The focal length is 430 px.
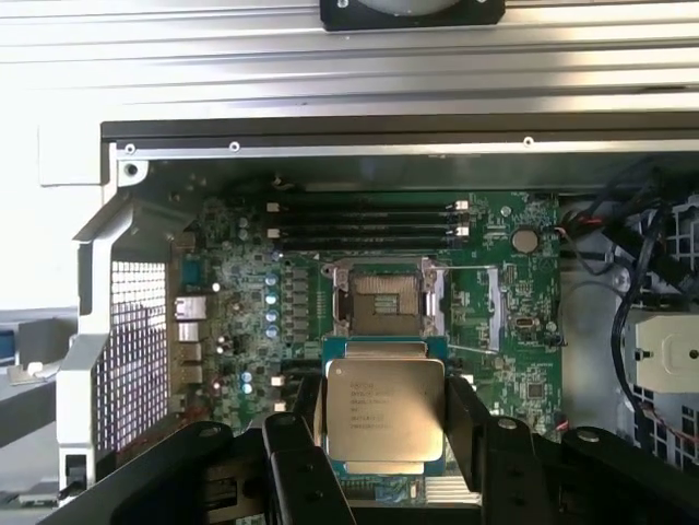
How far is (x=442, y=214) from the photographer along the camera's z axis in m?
0.347

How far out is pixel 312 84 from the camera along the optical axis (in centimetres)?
37.3

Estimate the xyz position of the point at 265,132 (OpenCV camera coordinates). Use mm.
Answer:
(-39, -64, 203)

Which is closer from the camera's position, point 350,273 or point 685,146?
point 685,146

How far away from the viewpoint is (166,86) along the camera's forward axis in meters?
0.377

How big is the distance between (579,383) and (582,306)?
2.53 inches

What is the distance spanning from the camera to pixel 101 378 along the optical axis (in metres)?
0.213

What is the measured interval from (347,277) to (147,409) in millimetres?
170

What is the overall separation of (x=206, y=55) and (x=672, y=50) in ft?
1.323

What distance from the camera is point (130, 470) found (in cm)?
8.1

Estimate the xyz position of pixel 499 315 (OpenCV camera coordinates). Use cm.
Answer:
(10.2, 3.2, 29.1)

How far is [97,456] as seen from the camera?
0.207 m

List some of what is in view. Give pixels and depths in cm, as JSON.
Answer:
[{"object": "cpu", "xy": [384, 407], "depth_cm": 13.6}]

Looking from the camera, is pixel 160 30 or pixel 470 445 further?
pixel 160 30

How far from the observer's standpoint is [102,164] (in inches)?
8.05

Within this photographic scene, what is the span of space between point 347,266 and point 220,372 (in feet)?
0.445

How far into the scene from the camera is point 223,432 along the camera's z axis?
98mm
